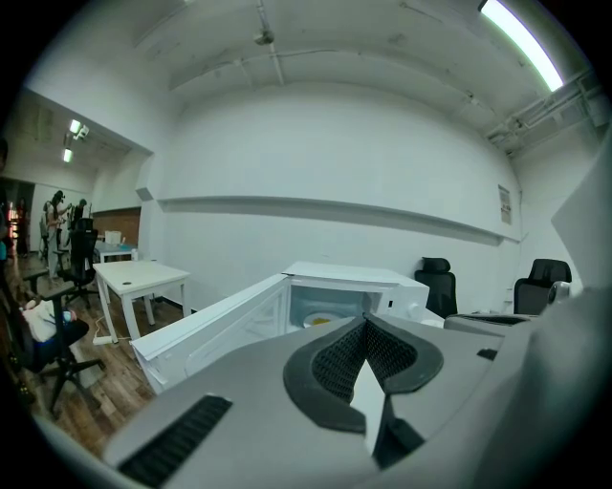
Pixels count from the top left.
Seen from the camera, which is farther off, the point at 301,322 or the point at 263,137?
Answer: The point at 263,137 is more distant.
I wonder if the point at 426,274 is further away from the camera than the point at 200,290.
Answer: no
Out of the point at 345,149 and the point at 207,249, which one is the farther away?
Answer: The point at 207,249.
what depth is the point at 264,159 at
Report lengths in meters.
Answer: Its depth is about 1.31 m.
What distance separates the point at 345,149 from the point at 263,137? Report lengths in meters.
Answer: Roughly 0.88 m in a straight line.
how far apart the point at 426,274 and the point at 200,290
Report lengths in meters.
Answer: About 2.61 m apart.
